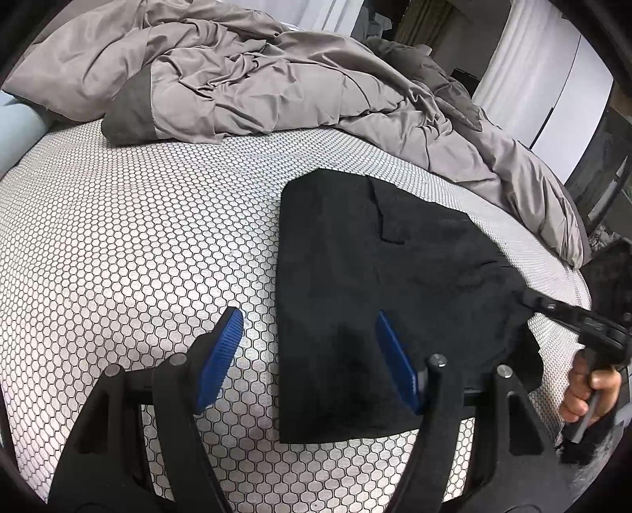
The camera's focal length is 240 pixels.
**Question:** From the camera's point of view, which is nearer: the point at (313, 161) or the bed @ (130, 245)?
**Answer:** bed @ (130, 245)

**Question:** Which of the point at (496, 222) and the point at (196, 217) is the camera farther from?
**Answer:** point at (496, 222)

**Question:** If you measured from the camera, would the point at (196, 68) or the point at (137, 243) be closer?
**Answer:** point at (137, 243)

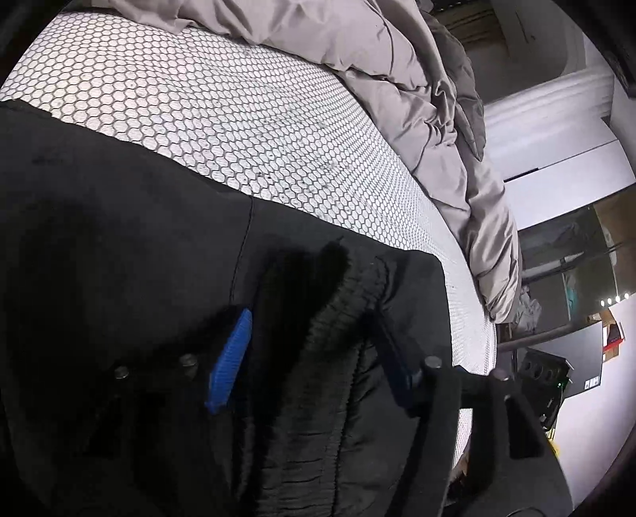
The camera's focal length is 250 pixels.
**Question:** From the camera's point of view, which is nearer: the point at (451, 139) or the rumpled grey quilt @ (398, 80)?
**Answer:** rumpled grey quilt @ (398, 80)

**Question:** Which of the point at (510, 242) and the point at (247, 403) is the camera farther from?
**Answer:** point at (510, 242)

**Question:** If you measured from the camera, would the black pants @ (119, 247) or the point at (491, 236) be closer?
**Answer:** black pants @ (119, 247)

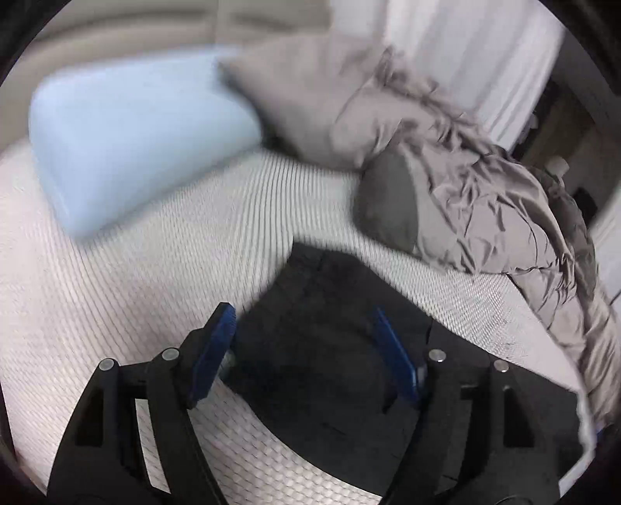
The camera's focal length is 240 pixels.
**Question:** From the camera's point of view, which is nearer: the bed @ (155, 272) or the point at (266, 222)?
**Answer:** bed @ (155, 272)

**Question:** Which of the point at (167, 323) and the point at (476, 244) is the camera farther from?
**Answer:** point at (476, 244)

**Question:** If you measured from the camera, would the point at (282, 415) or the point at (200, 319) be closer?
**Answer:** point at (282, 415)

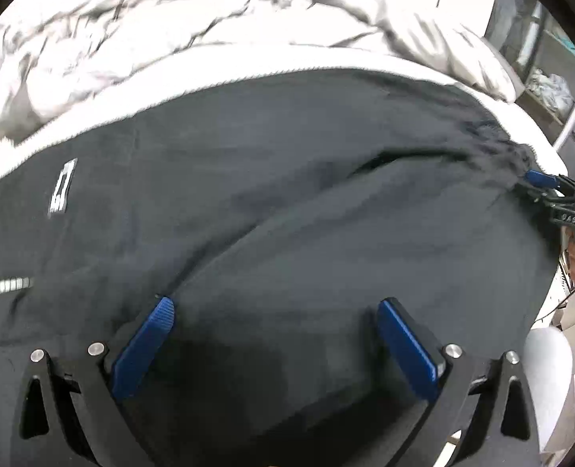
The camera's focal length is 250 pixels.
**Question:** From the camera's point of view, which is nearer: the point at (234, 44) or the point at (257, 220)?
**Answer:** point at (257, 220)

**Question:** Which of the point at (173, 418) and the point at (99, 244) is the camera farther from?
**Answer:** point at (99, 244)

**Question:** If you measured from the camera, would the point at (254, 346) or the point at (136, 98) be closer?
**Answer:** point at (254, 346)

